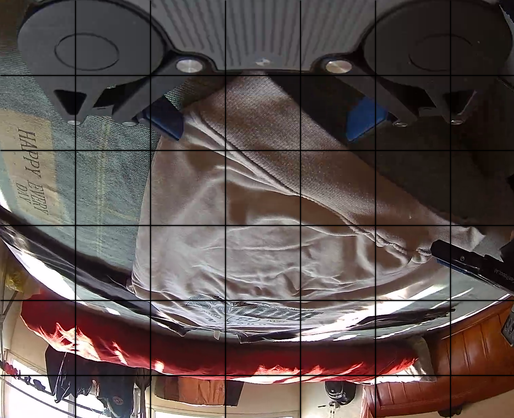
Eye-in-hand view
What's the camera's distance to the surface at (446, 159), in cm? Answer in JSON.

{"answer_cm": 18.0}

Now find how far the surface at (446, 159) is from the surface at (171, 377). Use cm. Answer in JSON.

{"answer_cm": 208.2}

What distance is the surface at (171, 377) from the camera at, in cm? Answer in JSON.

{"answer_cm": 154.5}

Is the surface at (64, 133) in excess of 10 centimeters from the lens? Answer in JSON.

{"answer": true}

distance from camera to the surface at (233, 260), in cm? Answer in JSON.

{"answer_cm": 26.3}

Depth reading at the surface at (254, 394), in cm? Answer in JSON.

{"answer_cm": 215.0}

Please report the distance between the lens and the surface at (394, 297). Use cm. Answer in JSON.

{"answer_cm": 36.5}

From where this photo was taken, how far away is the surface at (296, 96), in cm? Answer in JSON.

{"answer_cm": 13.6}

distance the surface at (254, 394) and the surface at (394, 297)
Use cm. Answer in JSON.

{"answer_cm": 255.7}

